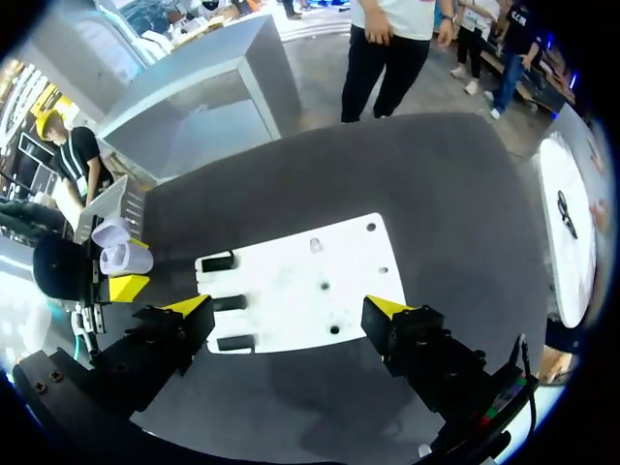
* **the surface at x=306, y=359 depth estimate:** 24 centimetres
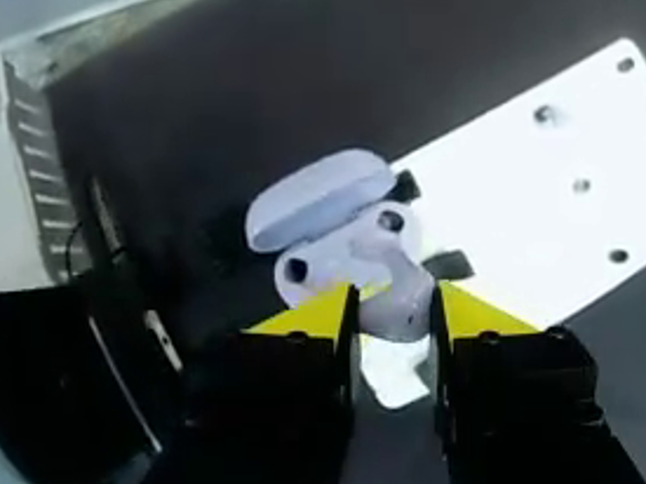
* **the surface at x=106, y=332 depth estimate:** 18 centimetres
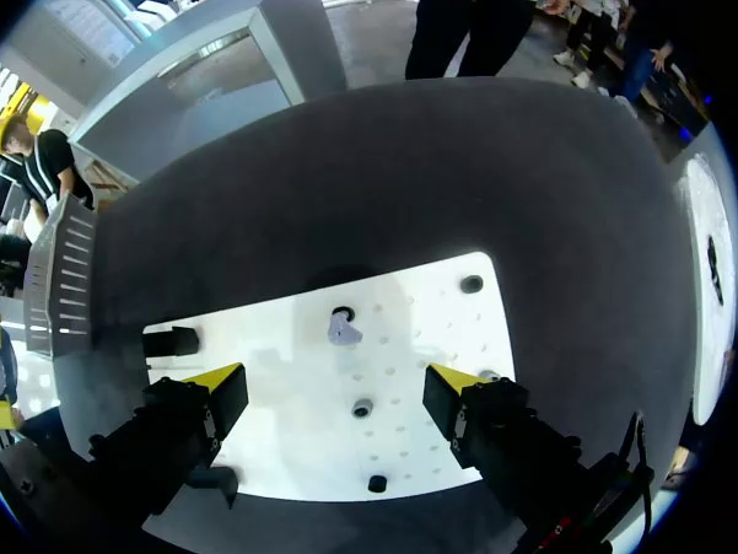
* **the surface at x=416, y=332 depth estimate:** 15 centimetres
